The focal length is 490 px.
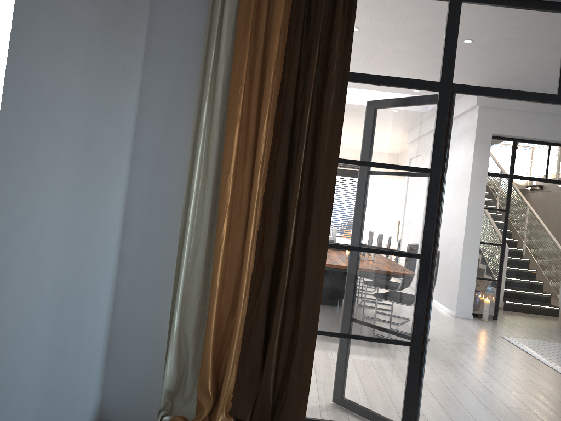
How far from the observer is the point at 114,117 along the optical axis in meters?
2.43

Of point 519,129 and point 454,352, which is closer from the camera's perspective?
point 454,352

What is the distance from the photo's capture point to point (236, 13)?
270cm

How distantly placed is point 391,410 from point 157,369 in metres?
1.39

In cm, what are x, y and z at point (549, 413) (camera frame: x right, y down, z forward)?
(200, 161, 362)

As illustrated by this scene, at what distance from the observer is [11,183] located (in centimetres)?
161

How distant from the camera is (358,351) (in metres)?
2.90

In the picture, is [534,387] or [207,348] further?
[534,387]

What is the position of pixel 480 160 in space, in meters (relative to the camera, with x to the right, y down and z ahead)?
(2.89, -0.53, 7.03)

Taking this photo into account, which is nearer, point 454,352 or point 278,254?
point 278,254

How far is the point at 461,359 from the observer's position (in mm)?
4800

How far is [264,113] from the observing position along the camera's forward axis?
2597mm

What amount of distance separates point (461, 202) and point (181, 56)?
5.69 meters

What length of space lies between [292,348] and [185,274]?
0.69m

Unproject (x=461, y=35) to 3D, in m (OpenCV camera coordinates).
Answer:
(1.09, -0.97, 2.92)

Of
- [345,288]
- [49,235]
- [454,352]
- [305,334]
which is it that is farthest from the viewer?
[454,352]

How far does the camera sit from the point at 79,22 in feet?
6.40

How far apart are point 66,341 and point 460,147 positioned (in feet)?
22.4

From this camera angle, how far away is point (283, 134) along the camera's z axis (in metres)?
2.61

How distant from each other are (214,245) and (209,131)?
628mm

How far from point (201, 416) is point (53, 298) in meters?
1.02

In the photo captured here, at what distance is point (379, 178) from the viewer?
9.56 feet

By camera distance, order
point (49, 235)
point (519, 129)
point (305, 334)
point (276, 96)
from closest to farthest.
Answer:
1. point (49, 235)
2. point (305, 334)
3. point (276, 96)
4. point (519, 129)
